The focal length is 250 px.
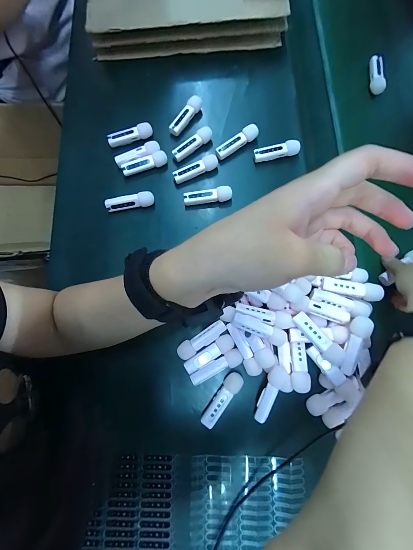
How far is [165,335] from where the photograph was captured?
31.2 centimetres

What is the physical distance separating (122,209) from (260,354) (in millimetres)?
258

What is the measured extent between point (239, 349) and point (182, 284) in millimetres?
173

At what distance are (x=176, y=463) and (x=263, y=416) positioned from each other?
11.1cm

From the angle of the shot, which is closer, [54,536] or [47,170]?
[54,536]

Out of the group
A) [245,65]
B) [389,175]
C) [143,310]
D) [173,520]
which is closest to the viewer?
[389,175]

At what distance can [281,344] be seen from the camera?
0.924 ft

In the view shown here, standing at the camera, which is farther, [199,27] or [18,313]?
[199,27]

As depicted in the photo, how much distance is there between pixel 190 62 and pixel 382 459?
1.778 ft

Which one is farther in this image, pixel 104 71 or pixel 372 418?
pixel 104 71

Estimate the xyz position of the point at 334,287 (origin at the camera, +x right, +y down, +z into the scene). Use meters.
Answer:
(0.147, 0.015, 0.289)

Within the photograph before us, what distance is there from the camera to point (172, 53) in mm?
399

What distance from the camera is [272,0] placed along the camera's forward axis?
1.172 ft

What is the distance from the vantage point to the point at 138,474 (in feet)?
0.912

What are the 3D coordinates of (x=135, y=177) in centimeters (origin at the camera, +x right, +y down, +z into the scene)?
(-10.2, -14.0, 35.9)

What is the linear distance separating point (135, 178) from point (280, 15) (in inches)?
12.33

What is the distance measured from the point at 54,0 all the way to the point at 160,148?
1.233 feet

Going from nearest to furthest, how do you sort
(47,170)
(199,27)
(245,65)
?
(199,27), (245,65), (47,170)

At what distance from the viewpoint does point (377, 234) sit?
154 millimetres

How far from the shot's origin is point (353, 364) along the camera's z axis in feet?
0.868

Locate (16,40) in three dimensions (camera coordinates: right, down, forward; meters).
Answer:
(-0.327, -0.404, 0.430)

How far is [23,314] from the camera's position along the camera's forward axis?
219 mm

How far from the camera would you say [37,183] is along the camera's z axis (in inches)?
28.67
